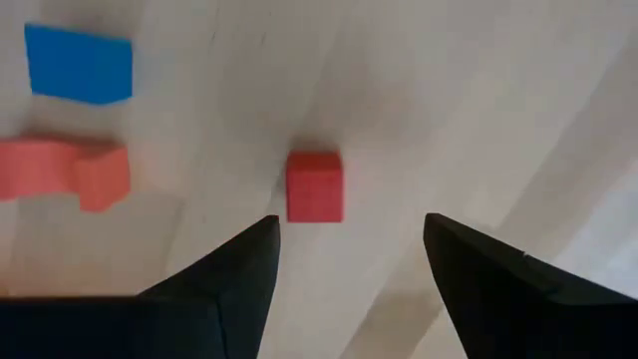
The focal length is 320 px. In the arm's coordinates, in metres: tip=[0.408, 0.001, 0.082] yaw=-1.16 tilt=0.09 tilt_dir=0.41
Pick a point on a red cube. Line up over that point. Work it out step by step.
Red cube: at (314, 186)
Going straight down, the gripper lands at: (339, 186)
Offset right in the image ≈ -0.013 m
Offset up in the image ≈ -0.001 m
Image right, in the arm's axes = (cos(yaw), sin(yaw)) = (cos(-1.16), sin(-1.16)) = (0.399, -0.917)
Image up, in the arm's axes = (-sin(yaw), cos(yaw)) = (0.917, 0.399)
Move = offset right * image right + offset up * image up = -0.013 * (0.399, -0.917) + (-0.001) * (0.917, 0.399) = (-0.006, 0.012) m
New position = tip + move = (0.408, 0.001) + (-0.006, 0.012) = (0.402, 0.013) m
Length of the move = sqrt((-0.006)^2 + 0.012^2) = 0.013 m
Lined up before the move (within 0.02 m)? 0.013 < 0.02, so yes
